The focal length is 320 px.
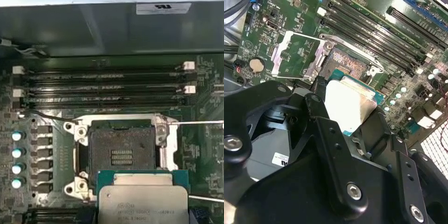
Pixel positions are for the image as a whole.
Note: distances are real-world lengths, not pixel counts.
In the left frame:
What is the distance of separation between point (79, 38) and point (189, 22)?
8.0 cm

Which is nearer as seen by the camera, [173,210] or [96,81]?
[173,210]

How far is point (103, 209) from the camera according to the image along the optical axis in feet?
0.511

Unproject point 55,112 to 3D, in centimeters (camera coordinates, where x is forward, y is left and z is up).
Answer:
(28.9, 5.1, 0.0)

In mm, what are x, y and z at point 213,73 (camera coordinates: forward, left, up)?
(282, -91, 35)

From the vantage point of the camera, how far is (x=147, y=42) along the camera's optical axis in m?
0.248

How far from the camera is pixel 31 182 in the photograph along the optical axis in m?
0.288

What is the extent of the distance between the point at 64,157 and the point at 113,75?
85mm

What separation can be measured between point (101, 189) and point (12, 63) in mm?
181

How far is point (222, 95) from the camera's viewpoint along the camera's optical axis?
0.281 meters

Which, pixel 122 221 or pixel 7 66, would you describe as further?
pixel 7 66

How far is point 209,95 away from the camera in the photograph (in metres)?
0.282

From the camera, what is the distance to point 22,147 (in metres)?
0.289

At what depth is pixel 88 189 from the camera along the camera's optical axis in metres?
0.281

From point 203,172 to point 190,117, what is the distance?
4.9 cm

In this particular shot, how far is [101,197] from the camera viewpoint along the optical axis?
6.13 inches

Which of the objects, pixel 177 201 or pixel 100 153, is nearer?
pixel 177 201

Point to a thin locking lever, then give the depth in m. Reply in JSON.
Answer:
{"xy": [48, 117], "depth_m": 0.287}
